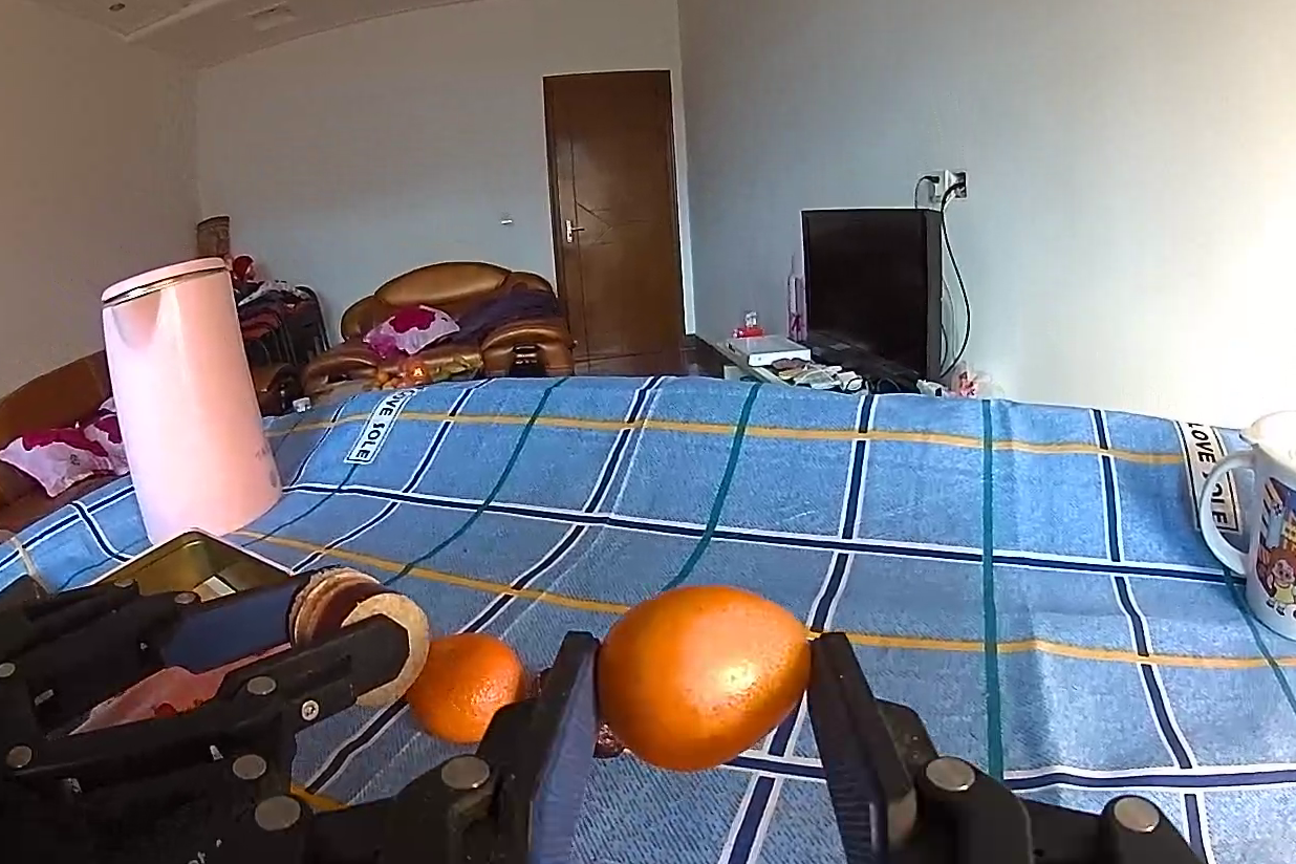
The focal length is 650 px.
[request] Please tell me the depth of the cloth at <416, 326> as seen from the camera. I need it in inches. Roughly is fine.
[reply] 128 inches
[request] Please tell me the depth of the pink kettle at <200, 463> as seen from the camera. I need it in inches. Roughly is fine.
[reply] 15 inches
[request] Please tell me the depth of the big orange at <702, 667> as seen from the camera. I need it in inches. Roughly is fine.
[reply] 4 inches
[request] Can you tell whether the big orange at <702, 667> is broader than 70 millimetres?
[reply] No
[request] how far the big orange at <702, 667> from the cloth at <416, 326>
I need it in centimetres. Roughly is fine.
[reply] 363 centimetres
